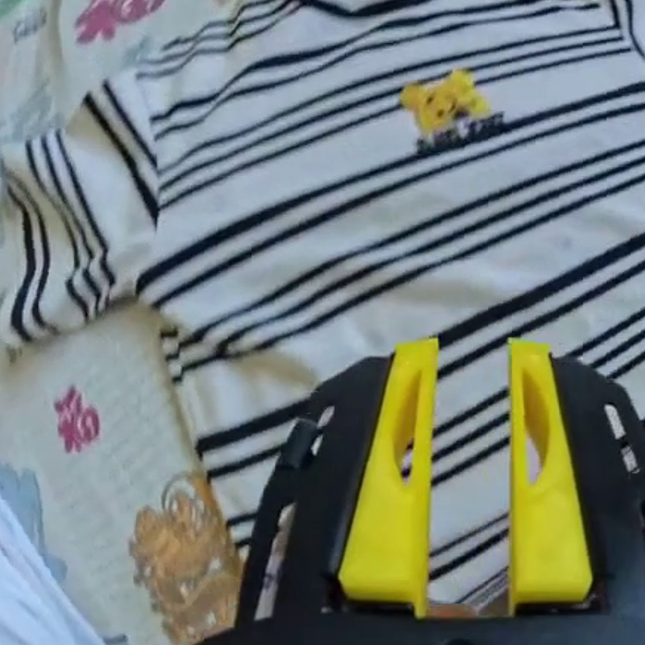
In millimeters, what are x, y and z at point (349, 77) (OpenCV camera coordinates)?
(10, -208, 328)

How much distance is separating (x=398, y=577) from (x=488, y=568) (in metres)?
0.273

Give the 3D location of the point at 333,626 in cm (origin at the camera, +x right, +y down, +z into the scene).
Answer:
(-0.2, 4.3, 5.1)

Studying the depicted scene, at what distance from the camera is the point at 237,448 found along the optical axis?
0.299 m

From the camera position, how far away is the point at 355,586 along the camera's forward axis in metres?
0.062

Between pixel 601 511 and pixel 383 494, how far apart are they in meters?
0.041

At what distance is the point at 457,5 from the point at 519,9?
2.71 inches

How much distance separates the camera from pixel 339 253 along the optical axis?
0.302 metres

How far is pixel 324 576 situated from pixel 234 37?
1.436 feet

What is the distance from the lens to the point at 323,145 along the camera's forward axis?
322 millimetres

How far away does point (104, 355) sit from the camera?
0.333 metres

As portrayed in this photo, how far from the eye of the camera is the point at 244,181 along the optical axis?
32.3cm

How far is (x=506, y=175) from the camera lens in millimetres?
296

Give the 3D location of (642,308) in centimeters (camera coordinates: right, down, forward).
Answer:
(26.1, -1.4, 27.2)

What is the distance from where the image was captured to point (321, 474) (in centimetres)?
8.3

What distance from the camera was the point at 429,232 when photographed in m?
0.298

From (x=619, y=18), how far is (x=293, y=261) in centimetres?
45.7

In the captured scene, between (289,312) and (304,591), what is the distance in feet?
0.808
